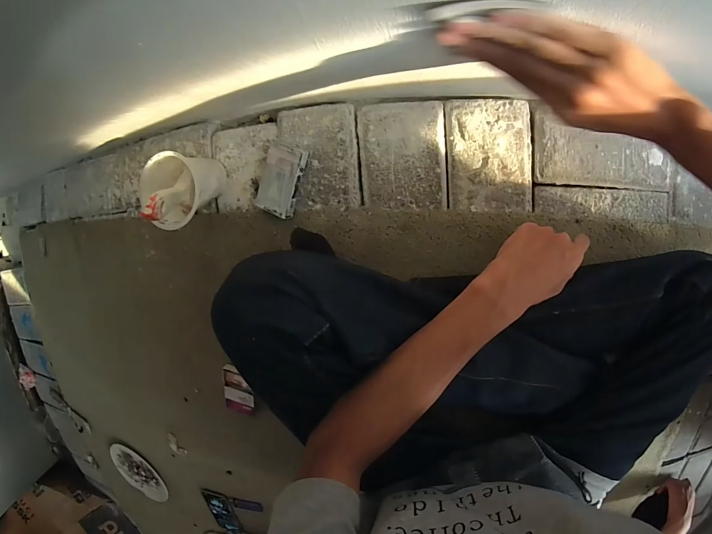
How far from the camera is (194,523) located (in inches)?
30.28

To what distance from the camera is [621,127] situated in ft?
0.624

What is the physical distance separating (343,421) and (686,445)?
735mm

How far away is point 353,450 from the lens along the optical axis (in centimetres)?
31.5

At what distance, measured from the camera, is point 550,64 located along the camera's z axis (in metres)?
0.182

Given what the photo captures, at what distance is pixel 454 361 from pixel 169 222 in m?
0.358

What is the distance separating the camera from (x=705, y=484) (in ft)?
1.541

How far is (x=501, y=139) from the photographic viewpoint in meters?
0.401

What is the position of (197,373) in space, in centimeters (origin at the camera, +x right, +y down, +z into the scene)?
(-28.9, 18.6, 59.7)

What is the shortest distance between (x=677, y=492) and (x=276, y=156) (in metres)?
0.933

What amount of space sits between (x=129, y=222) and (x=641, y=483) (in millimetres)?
1101

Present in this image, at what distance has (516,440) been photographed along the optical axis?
37.2cm

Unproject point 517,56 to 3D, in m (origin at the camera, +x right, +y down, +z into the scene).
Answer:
(0.098, -0.138, 0.193)

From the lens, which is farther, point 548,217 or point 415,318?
point 548,217

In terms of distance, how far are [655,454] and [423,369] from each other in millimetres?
598

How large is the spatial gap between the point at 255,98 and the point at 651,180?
536mm

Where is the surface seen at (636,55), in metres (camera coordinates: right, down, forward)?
(0.167, -0.136, 0.150)

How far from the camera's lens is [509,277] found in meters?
0.314

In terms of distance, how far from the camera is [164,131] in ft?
1.624
